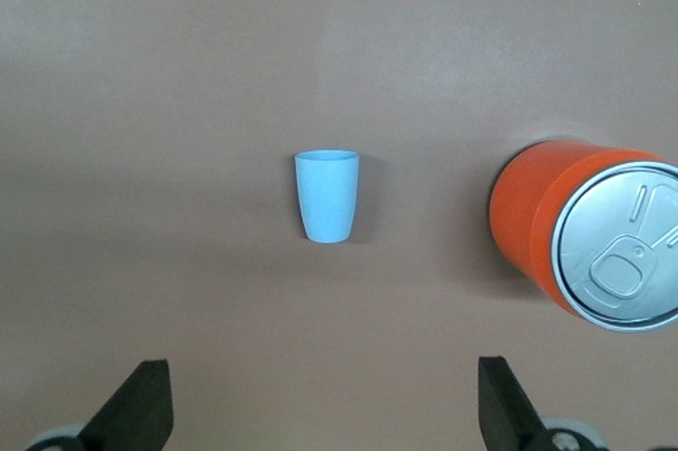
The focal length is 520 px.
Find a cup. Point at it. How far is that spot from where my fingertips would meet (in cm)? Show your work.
Where the fingertips would meet: at (325, 366), depth ≈ 16.4 cm
Cup: at (327, 173), depth ≈ 61.7 cm
Ahead = object depth − fingertip depth = 61.7 − 16.4 = 45.3 cm
Right of the fingertips ≈ -2.7 cm
Down from the fingertips ≈ -6.3 cm
Straight-line distance = √(ahead² + right² + down²) = √(45.3² + (-2.7)² + (-6.3)²) = 45.8 cm
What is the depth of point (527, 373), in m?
0.72
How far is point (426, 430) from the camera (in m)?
0.73
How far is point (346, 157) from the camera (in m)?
0.68
